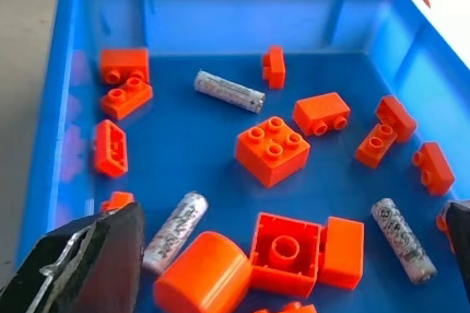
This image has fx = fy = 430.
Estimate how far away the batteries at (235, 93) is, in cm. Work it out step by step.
True size ≈ 4.7 cm
Edge pixels: (195, 79), (263, 104)
Apparent size = √((263 − 195)² + (104 − 79)²) = 72 px
Depth = focal length × true size ÷ apparent size = 430 × 4.7 ÷ 72 = 28.1 cm
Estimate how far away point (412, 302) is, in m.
0.21
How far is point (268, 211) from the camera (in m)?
0.23
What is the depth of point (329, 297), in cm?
20.5
